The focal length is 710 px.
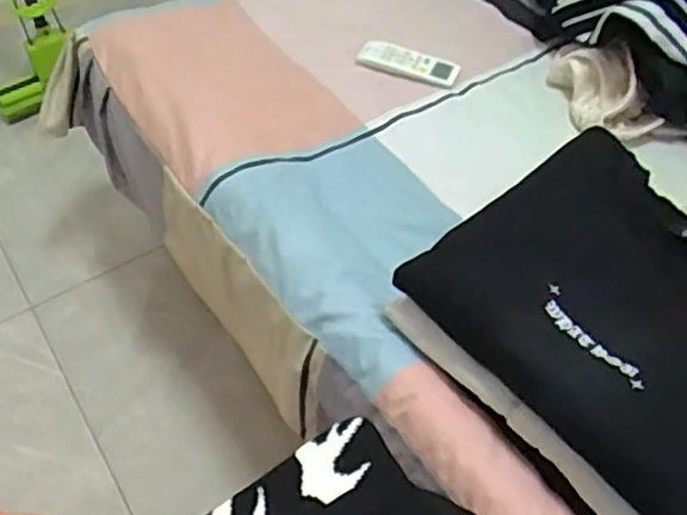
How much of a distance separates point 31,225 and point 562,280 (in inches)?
39.27

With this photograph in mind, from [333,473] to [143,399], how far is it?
0.750 metres

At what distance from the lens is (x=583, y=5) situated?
2.964 feet

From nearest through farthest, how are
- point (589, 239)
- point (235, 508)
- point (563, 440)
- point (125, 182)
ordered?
point (235, 508) → point (563, 440) → point (589, 239) → point (125, 182)

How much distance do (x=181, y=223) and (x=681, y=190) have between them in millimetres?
589

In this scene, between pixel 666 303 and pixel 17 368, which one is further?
pixel 17 368

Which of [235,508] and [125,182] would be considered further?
[125,182]

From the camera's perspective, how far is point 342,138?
846 millimetres

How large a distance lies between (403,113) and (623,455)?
1.670 feet

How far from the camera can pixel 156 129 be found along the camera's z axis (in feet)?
2.730

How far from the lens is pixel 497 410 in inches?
22.45

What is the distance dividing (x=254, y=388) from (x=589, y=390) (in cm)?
62.7

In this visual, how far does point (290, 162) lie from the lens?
78.9 cm

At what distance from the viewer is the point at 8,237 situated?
49.36 inches

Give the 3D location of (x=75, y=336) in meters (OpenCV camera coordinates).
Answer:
(-0.442, 0.131, 1.172)

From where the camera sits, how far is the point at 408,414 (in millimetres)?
599

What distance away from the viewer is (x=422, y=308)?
59.2 centimetres

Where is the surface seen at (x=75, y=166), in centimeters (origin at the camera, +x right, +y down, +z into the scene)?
(-51.5, -17.6, 136.5)

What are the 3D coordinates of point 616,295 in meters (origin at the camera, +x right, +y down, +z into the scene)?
(0.220, 0.030, 0.572)

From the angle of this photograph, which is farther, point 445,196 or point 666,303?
point 445,196

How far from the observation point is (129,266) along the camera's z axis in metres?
1.214

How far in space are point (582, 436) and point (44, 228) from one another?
1026 mm

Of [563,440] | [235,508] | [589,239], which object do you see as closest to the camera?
[235,508]
